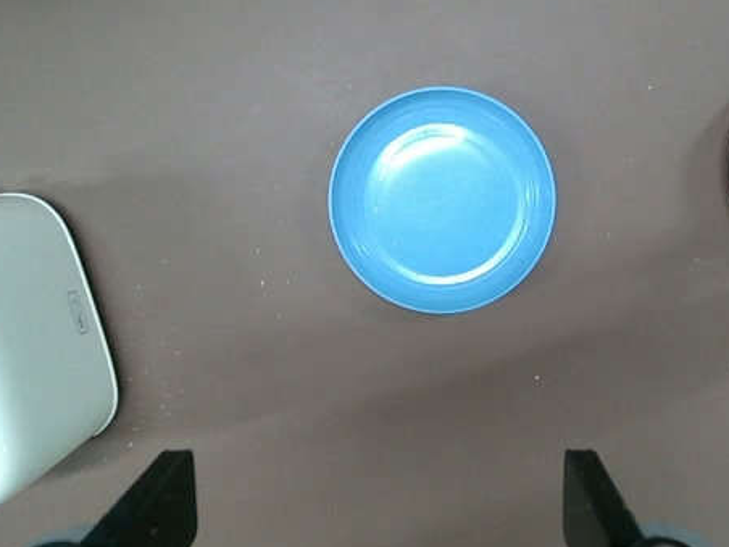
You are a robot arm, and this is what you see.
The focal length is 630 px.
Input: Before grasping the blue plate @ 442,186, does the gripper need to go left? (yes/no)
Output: no
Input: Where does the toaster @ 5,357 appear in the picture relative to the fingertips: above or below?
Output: above
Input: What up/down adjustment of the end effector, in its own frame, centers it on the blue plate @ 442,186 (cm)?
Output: 6.3 cm up
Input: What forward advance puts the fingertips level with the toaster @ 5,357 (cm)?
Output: approximately 26.3 cm
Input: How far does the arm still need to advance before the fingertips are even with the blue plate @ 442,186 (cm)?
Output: approximately 40.2 cm
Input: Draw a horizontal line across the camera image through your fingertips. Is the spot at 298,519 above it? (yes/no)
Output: no
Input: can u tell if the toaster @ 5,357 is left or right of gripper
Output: left
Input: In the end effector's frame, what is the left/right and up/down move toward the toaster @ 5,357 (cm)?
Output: 27.9 cm left, 5.2 cm down
